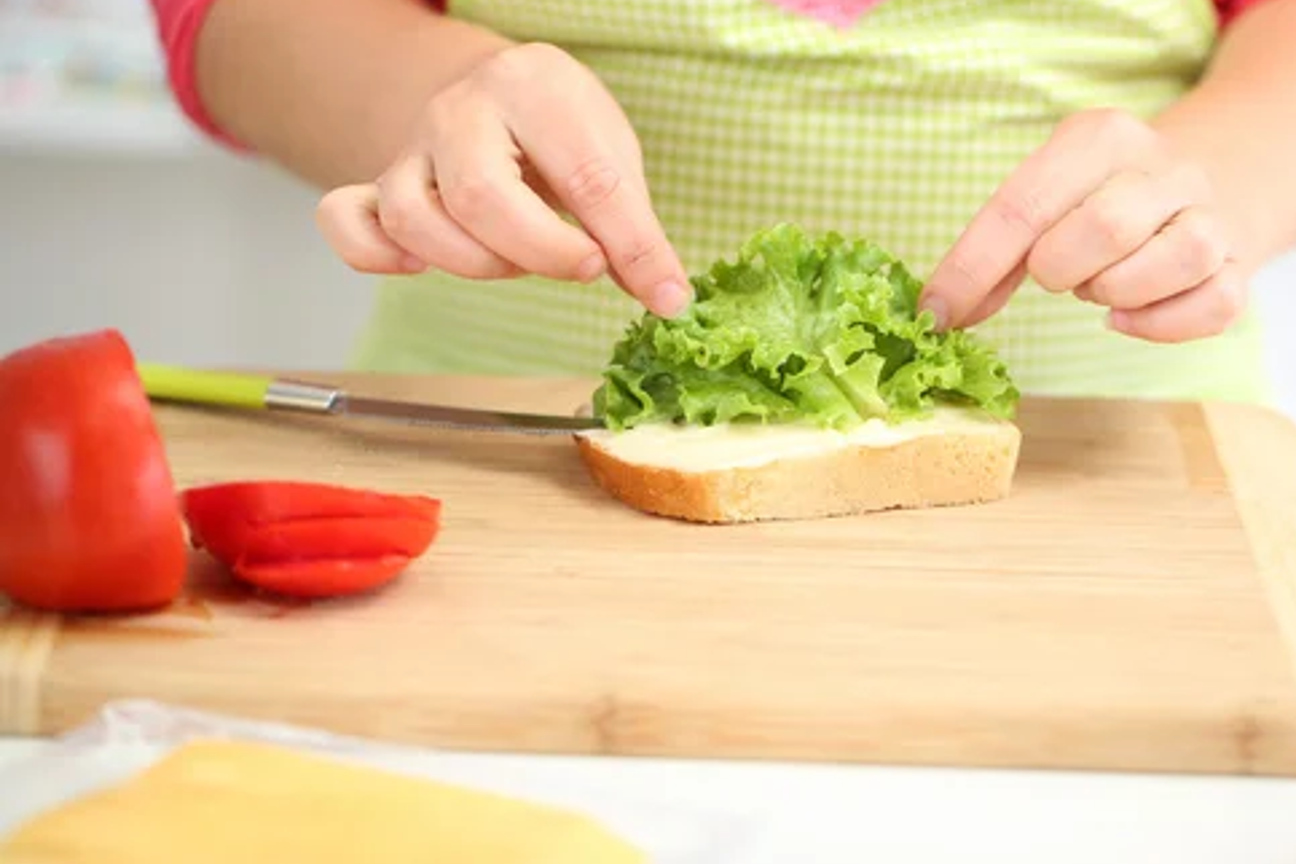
Prompt: The slice of bread at (803, 468) length?
1. 11.0 cm 2. 19.5 cm 3. 6.2 cm
Response: 1. 11.0 cm

